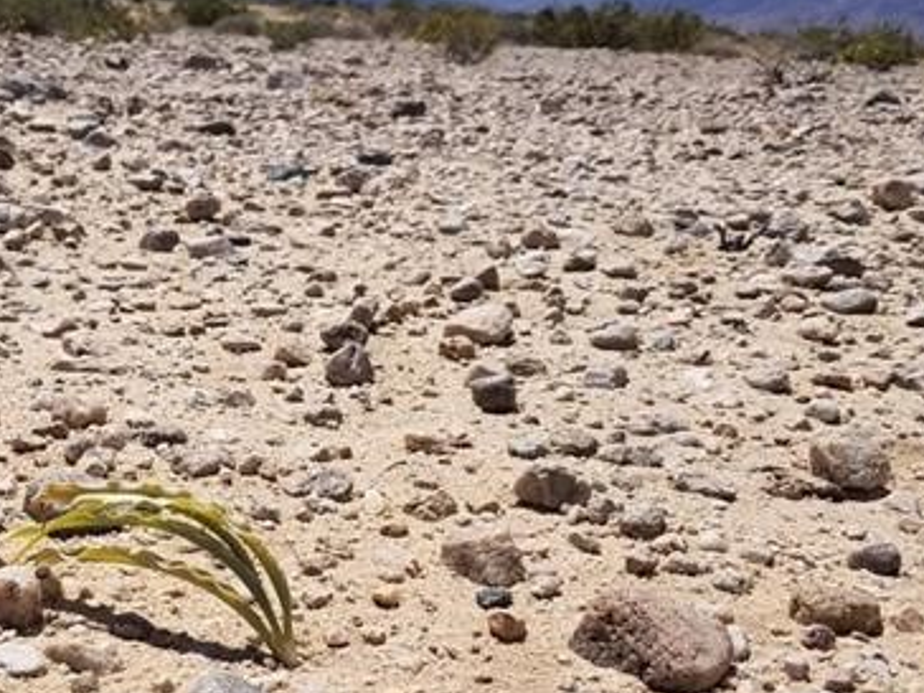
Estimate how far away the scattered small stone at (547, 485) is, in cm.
157.9
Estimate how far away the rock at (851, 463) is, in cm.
157.5
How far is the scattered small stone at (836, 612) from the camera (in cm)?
96.5
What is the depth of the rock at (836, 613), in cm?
96.5
